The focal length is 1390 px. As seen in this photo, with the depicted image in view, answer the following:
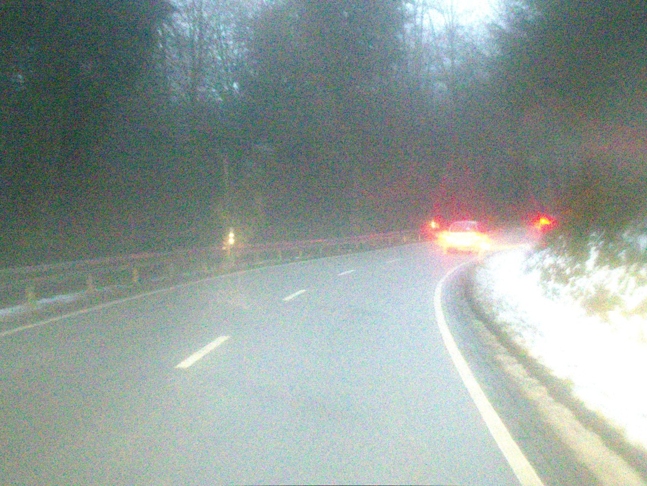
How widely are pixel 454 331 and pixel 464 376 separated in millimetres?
5547

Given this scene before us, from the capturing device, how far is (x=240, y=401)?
11981mm

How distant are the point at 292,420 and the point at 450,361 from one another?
5288 mm

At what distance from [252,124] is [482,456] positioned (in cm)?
4919

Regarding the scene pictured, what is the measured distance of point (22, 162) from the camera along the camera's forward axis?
1350 inches

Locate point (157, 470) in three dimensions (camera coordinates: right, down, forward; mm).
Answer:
(-991, 1351, 8308)

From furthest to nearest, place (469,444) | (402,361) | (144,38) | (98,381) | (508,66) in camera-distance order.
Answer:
(508,66) → (144,38) → (402,361) → (98,381) → (469,444)

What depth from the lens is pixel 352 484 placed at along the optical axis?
325 inches

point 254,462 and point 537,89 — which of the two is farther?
point 537,89

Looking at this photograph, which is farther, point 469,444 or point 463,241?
point 463,241

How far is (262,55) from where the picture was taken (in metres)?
55.4

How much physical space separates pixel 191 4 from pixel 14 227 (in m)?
7.74

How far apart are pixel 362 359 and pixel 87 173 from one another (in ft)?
70.4

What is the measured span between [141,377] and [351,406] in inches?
98.5

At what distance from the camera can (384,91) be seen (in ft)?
236

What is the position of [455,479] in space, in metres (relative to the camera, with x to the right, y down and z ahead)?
(0.82, 1.45, 8.54)

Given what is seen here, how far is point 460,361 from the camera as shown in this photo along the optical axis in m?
15.8

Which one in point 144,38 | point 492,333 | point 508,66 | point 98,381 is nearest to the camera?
point 98,381

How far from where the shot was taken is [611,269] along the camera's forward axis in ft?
75.1

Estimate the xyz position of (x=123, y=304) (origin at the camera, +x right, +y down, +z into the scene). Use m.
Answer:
(-3.53, 1.08, 24.56)

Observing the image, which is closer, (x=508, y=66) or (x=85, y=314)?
(x=85, y=314)

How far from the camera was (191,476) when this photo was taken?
27.1ft

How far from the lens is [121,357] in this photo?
15474 mm
